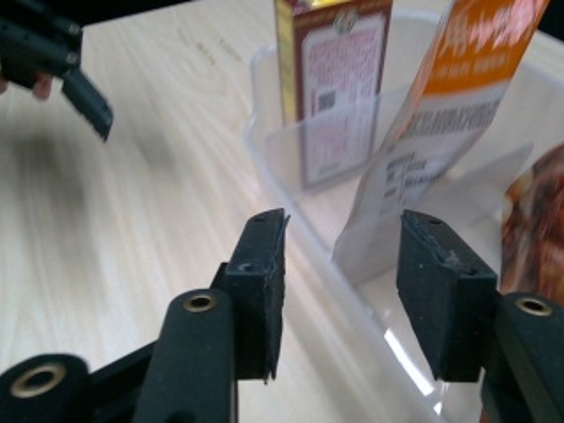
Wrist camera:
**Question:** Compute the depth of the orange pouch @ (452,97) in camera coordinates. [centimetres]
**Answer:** Depth: 14.2 cm.

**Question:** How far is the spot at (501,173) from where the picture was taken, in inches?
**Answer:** 8.3 in, roughly.

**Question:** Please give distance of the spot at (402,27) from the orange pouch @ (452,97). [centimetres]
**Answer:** Close to 13.4 cm.

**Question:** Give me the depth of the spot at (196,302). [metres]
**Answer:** 0.070 m.

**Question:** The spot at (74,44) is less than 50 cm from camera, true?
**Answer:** yes

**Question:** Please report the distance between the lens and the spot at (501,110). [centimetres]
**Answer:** The depth is 22.4 cm.

